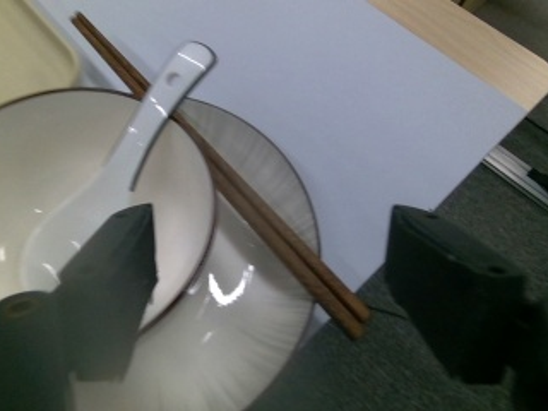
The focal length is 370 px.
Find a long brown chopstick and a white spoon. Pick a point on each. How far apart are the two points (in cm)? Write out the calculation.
Long brown chopstick: at (334, 297), depth ≈ 16.4 cm
White spoon: at (72, 221), depth ≈ 17.0 cm
Difference in the image plane ≈ 12.3 cm
Depth difference = 17.0 − 16.4 = 0.6 cm
Straight-line distance = √(difference in the image plane² + depth difference²) = √(12.3² + 0.6²) = 12.3 cm
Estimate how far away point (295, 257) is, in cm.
17.2
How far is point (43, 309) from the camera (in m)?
0.063
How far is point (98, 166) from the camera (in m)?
0.173
